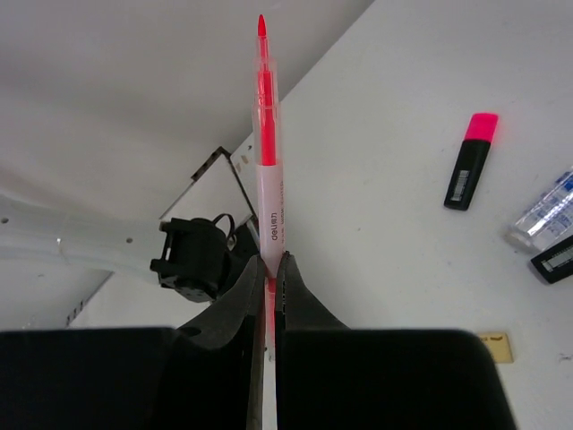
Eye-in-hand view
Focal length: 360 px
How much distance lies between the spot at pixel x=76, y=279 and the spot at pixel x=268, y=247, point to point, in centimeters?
83.1 centimeters.
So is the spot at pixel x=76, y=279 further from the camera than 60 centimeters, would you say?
Yes.
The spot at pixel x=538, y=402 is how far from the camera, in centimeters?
25.6 centimeters.
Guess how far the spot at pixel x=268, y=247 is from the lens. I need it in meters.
0.132 meters.
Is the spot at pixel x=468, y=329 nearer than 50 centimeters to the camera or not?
Yes.
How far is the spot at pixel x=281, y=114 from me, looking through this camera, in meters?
0.624 meters.
